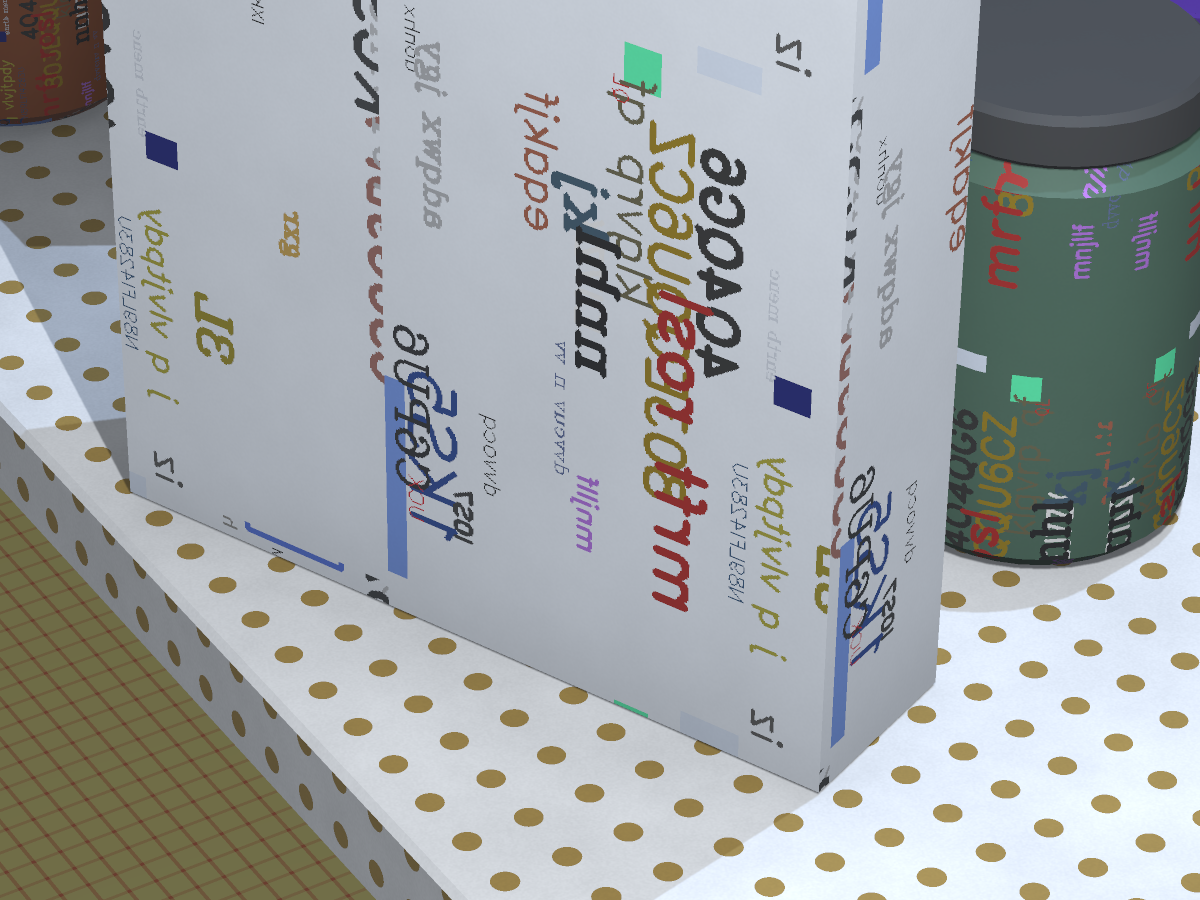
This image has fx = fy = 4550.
Operator: Calculate the distance from the jar located at 1077,280 to the point at 536,217.
Robot: 14.5 cm.
Operator: The jar located at 1077,280 is how far from the camera?
Robot: 111.7 cm.
Operator: Camera distance of the point at 640,727?
Robot: 111.6 cm.
Operator: Depth of the point at 785,738 from the viewer?
Robot: 109.3 cm.
